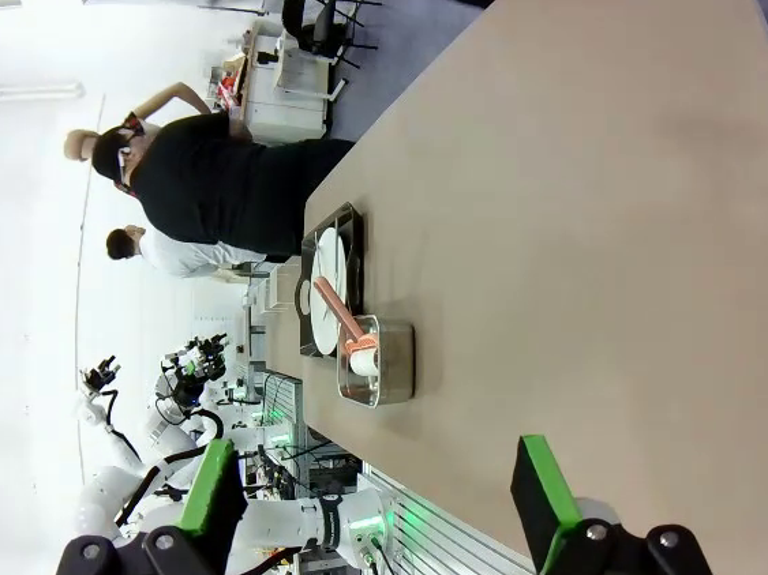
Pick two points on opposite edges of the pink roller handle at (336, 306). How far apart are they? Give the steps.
Physical size ~ 10.6 cm
Opposite edges: (317, 278), (359, 338)
Size in pixels = sqrt((359 - 317)**2 + (338 - 278)**2) = 73 px
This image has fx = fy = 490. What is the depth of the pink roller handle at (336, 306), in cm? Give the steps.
Distance = focal length * physical size / size in pixels = 490 * 10.6 / 73 = 71.2 cm
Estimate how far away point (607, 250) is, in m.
0.358
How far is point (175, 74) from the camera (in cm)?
460.7
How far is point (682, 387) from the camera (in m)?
0.290
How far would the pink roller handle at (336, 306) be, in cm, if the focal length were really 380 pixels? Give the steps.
Distance = focal length * physical size / size in pixels = 380 * 10.6 / 73 = 55.2 cm
